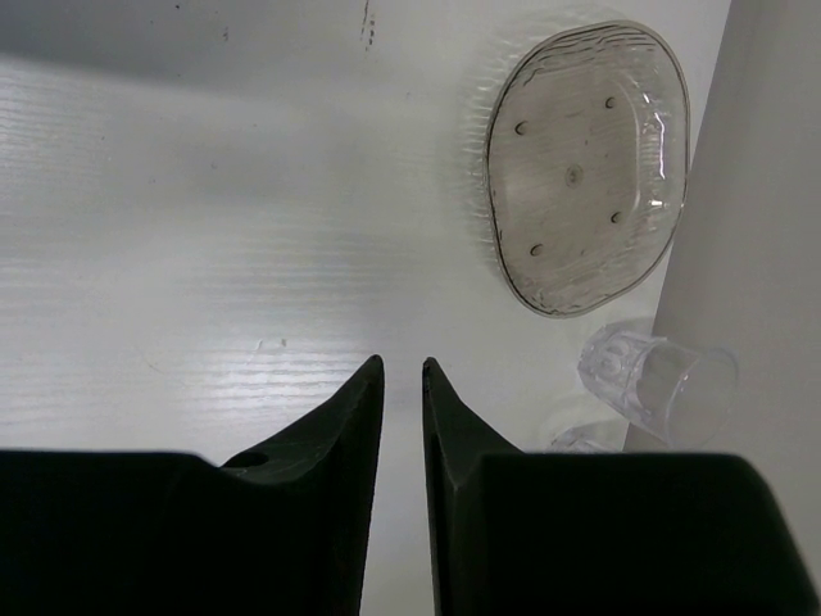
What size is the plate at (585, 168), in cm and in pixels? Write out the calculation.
Physical size ≈ 15.6 cm
Opposite edges: (582, 27), (591, 309)
Apparent size = √((591 - 582)² + (309 - 27)²) = 282 px
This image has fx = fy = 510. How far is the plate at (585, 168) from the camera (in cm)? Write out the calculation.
Distance from the camera = focal length · physical size / apparent size = 510 · 15.6 / 282 = 28.2 cm
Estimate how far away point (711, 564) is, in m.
0.03
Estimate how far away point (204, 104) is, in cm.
18.3
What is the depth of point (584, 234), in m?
0.29
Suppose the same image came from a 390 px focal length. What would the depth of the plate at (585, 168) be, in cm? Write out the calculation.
Distance from the camera = focal length · physical size / apparent size = 390 · 15.6 / 282 = 21.6 cm
